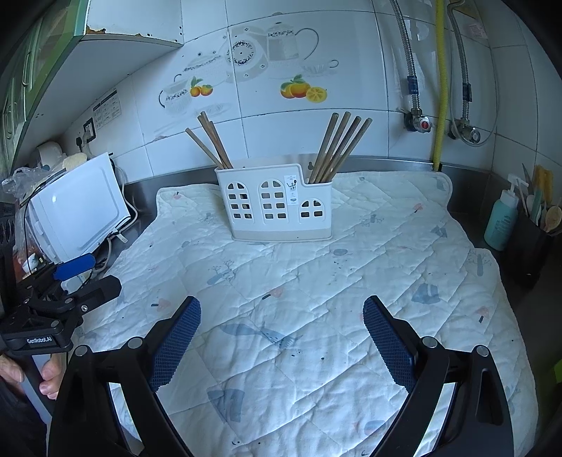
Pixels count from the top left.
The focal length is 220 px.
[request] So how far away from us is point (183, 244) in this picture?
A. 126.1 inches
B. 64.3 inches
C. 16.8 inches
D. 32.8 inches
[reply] C
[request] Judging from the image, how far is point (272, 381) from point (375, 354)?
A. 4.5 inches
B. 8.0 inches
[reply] A
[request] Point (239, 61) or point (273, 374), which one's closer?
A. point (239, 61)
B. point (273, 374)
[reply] B
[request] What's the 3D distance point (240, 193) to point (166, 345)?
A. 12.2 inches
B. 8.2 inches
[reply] A
